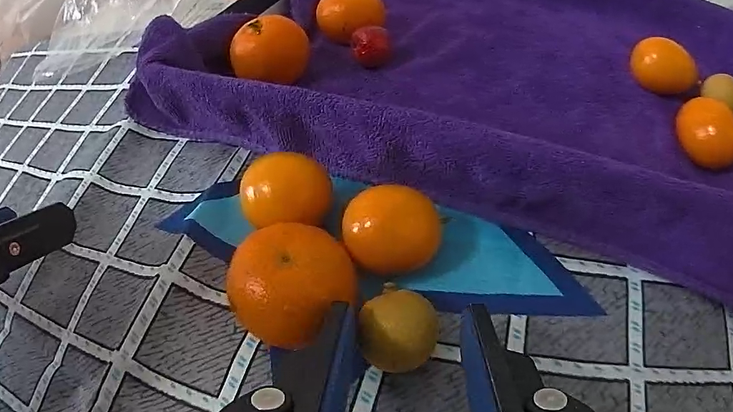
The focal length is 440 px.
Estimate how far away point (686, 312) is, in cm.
13.4
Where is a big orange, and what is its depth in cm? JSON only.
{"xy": [289, 282], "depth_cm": 12.0}
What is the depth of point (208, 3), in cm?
32.5
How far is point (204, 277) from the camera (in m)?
0.151
